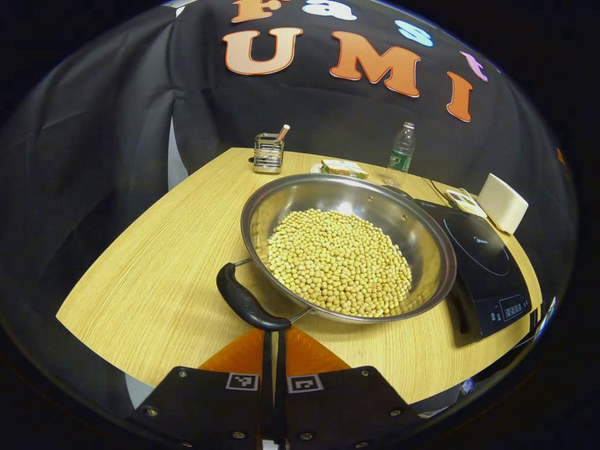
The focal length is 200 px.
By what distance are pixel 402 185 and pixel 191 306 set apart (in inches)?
25.49

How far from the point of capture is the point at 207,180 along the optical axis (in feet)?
1.408

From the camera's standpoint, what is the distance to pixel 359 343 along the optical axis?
174 millimetres

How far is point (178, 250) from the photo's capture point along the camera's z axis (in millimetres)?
244

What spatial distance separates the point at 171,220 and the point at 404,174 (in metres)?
0.600

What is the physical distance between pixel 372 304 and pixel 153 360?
9.80 inches

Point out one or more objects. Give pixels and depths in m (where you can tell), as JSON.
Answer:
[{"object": "induction cooktop", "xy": [482, 269]}, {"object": "pot", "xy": [348, 247]}, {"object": "tabletop", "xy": [154, 294], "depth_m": 0.177}]

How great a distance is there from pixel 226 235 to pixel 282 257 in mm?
104

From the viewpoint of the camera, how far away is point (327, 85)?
56.6 centimetres

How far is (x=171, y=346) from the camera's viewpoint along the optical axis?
5.18 inches

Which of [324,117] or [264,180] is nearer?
[264,180]

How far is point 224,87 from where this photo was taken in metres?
0.588

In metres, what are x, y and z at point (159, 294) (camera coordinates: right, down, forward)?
(-0.164, 0.094, 0.179)

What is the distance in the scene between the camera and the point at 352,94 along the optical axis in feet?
1.904

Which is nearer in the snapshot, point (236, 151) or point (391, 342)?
point (391, 342)

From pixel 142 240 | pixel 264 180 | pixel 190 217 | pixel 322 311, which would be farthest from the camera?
pixel 264 180

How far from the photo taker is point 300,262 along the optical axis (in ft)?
0.805

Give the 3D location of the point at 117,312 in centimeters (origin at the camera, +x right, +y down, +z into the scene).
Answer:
(-20.6, 11.7, 13.5)
